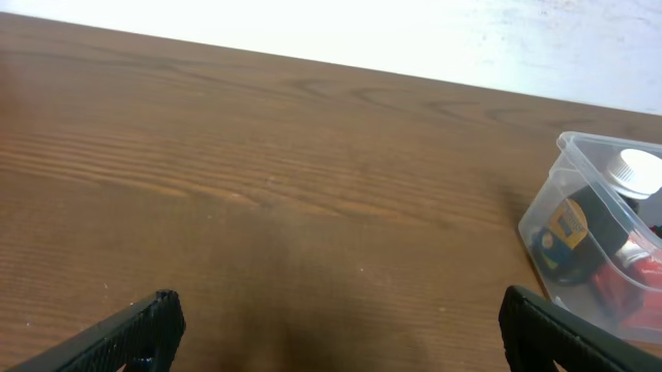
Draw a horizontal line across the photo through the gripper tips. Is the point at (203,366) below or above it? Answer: below
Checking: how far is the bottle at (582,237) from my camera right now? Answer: 23.5 cm
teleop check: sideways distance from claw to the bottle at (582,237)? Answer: 17.7 cm right
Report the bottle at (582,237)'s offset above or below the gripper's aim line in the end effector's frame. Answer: 6.4 cm down
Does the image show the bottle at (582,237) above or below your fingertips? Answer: above
